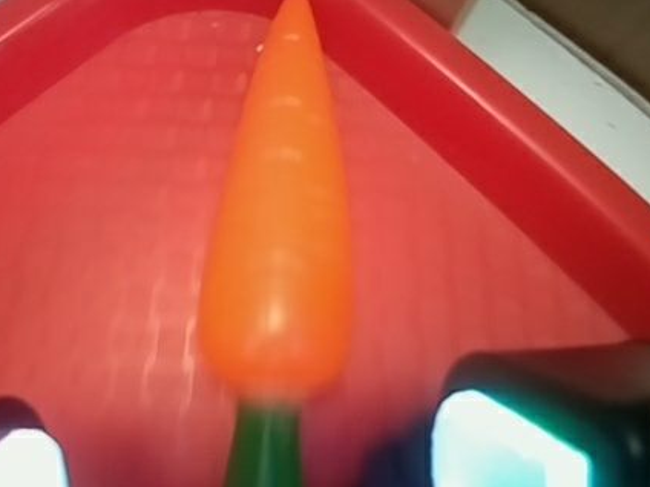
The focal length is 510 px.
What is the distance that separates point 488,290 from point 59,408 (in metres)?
0.098

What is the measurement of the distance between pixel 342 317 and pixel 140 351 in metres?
0.045

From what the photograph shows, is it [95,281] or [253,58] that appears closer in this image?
[95,281]

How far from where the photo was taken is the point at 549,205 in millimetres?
119

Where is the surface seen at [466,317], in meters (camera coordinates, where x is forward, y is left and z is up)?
(0.119, -0.032, -0.017)

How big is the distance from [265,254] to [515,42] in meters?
0.106

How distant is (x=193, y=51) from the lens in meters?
0.126

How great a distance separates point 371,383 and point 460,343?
0.073 feet

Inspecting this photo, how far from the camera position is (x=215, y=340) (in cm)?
8.8

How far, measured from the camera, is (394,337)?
0.376 feet

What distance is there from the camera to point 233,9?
131 mm

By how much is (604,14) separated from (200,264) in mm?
129

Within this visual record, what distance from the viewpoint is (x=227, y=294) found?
0.088m

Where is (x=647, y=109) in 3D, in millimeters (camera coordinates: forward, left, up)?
(149, -93, 38)

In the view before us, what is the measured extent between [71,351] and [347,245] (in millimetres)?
62

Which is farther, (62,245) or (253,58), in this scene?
(253,58)

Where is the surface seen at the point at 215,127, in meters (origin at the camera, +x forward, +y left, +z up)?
(0.121, 0.026, 0.028)

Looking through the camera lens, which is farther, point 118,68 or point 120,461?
point 118,68

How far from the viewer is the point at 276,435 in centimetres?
8.5

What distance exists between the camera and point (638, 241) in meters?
0.112

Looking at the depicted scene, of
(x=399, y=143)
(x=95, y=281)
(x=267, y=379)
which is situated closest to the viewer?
(x=267, y=379)

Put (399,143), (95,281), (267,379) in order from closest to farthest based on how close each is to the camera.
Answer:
1. (267,379)
2. (95,281)
3. (399,143)

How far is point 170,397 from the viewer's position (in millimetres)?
103
